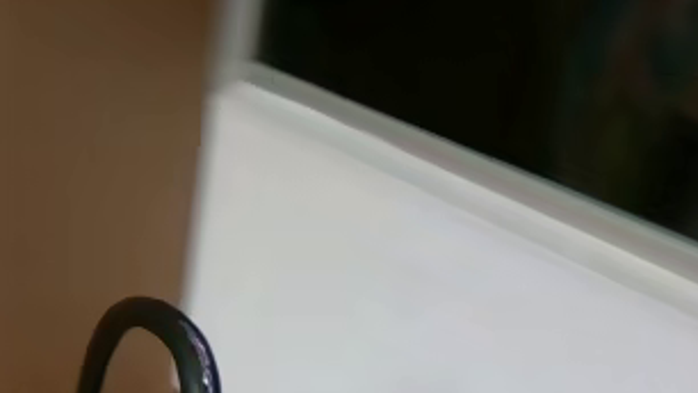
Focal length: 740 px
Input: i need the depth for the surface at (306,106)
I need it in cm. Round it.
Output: 64
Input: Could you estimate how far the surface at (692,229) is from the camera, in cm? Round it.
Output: 54
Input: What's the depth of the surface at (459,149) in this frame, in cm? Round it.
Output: 60
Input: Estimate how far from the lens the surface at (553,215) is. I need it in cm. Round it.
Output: 54
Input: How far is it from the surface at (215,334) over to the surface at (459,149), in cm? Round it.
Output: 32
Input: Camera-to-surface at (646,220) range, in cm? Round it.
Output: 55
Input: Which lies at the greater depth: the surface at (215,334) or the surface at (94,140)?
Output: surface at (215,334)
